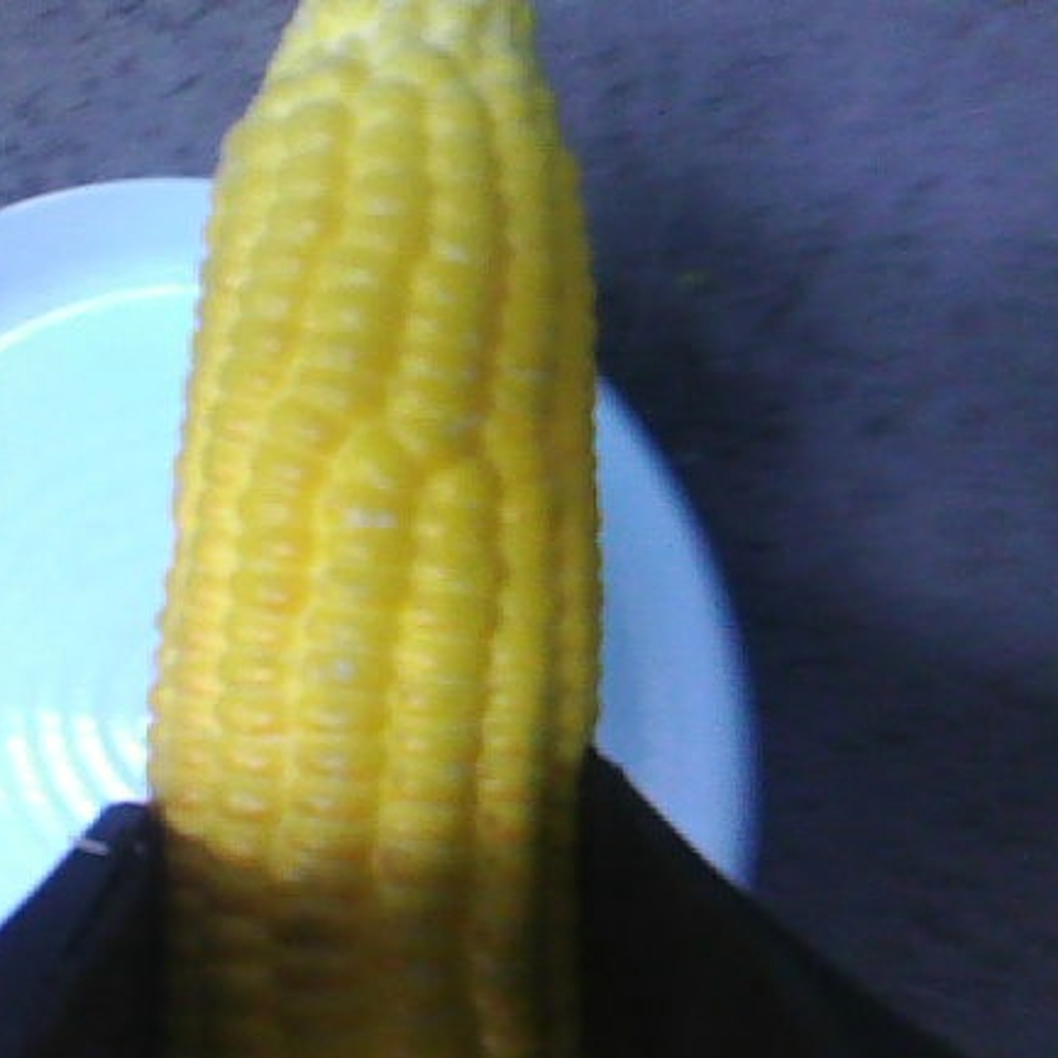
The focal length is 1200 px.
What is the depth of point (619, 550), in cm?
19.2
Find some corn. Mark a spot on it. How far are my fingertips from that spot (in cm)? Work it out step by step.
Where the fingertips would meet: at (382, 888), depth ≈ 11.7 cm
Corn: at (377, 658), depth ≈ 9.7 cm
Forward = object depth − fingertip depth = 9.7 − 11.7 = -2.0 cm
Right of the fingertips ≈ -0.1 cm
Down from the fingertips ≈ -2.4 cm
Straight-line distance = √(forward² + right² + down²) = √((-2.0)² + (-0.1)² + (-2.4)²) = 3.1 cm
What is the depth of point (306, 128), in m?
0.108
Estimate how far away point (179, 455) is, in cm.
11.2
